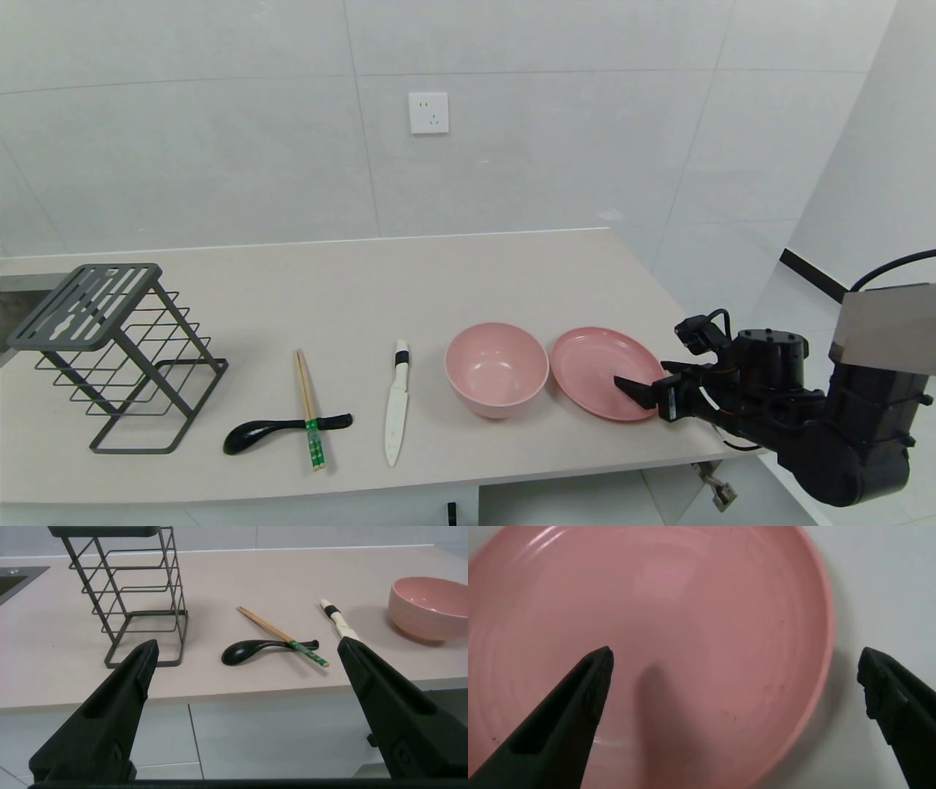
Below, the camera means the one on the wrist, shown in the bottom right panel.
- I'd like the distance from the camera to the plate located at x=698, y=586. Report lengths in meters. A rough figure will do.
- Looks like 0.15 m.
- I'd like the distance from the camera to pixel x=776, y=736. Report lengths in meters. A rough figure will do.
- Looks like 0.11 m.
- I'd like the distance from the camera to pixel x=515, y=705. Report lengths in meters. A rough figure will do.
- Looks like 0.14 m.
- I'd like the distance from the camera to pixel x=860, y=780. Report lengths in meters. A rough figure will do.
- Looks like 0.11 m.
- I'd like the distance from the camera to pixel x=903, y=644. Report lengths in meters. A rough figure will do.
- Looks like 0.12 m.
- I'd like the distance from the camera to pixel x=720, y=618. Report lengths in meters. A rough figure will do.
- Looks like 0.14 m.
